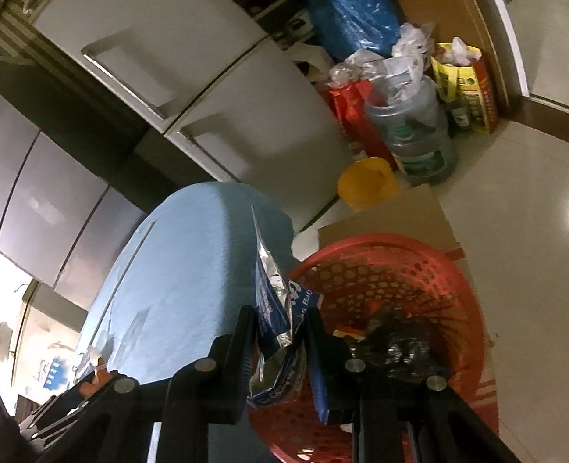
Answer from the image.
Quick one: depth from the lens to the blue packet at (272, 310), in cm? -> From the viewpoint of this photo, the blue packet at (272, 310) is 10.7 centimetres away.
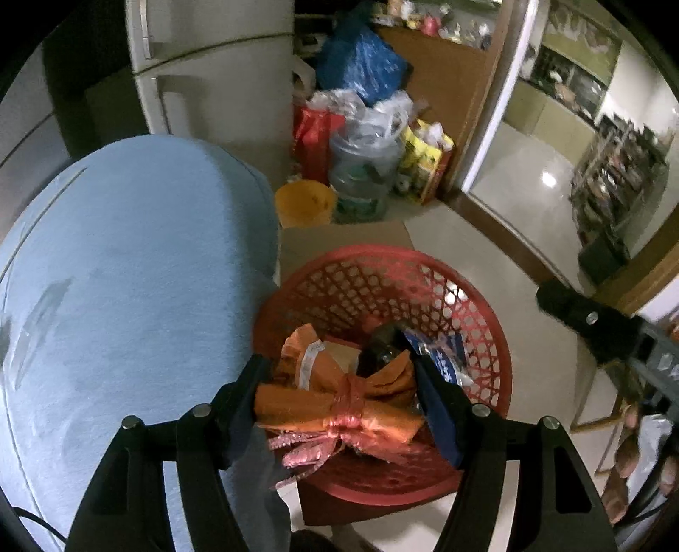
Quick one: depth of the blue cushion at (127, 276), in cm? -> From the viewpoint of this photo, the blue cushion at (127, 276) is 17.0 centimetres away.
